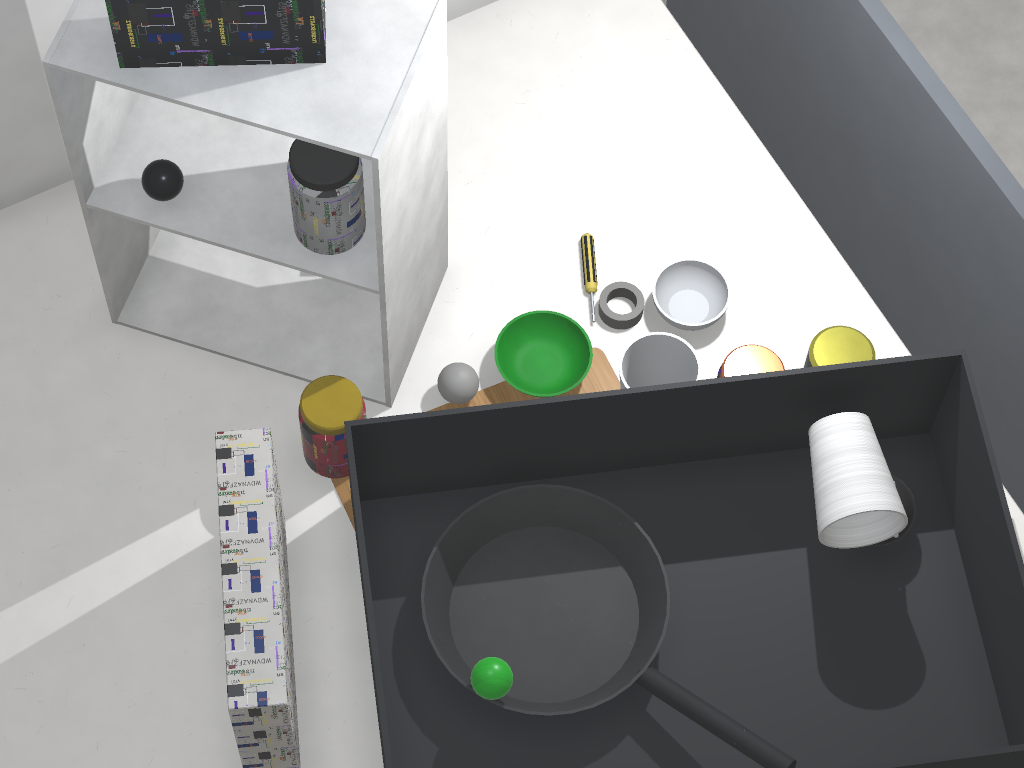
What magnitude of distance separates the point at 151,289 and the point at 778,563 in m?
0.712

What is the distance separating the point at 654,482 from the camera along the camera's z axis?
90.53 inches

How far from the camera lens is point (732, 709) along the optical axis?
2188 millimetres

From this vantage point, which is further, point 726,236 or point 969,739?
point 726,236

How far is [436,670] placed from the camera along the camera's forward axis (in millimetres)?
2200

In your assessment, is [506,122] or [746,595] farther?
[506,122]

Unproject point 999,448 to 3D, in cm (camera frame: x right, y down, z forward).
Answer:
(53.2, 7.0, 248.8)

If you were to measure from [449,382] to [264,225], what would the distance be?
26.8cm

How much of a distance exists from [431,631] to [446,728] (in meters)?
0.093

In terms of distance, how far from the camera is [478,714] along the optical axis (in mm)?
2180

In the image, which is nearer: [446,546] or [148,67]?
[148,67]

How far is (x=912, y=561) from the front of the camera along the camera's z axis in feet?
7.431

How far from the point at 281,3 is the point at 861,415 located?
27.39 inches

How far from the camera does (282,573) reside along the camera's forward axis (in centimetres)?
209.7

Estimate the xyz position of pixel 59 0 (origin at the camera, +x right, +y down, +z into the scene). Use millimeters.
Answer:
(-439, -372, 2209)

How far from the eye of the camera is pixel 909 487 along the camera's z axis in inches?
90.68

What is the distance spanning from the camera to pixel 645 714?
7.164 ft
